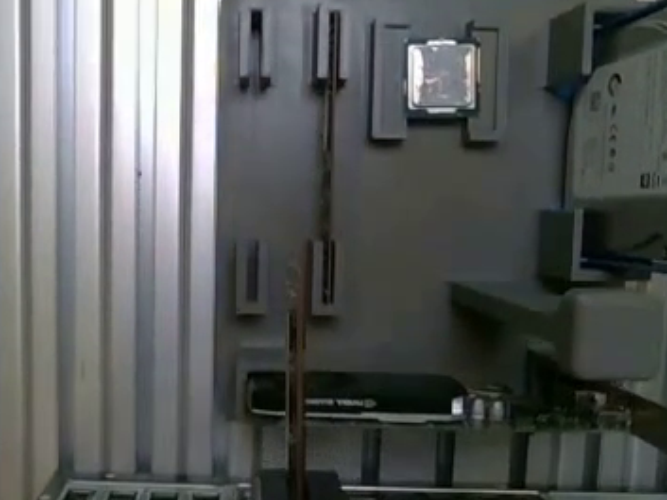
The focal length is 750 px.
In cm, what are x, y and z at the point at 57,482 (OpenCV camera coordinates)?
(-13.7, 11.6, 35.3)

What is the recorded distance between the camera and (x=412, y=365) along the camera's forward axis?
382mm

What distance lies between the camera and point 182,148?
1.206 feet

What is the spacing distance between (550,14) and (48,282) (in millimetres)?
280

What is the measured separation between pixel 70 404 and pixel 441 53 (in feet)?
0.82

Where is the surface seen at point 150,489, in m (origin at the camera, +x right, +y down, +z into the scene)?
(-0.091, 0.119, 0.356)

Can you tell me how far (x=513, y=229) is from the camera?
15.20 inches

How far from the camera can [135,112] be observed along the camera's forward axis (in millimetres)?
364

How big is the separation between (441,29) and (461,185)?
0.08 m

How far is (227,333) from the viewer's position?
372 mm

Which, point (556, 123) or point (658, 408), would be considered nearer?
point (658, 408)

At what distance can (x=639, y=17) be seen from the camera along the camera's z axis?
1.088 ft

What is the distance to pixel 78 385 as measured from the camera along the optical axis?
1.200 ft

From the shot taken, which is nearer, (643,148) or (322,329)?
(643,148)

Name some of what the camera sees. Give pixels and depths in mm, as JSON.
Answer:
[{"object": "tray", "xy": [390, 244], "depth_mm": 377}]

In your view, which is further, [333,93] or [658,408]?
[333,93]

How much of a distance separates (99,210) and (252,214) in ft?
0.25

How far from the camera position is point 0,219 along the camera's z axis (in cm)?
35.6
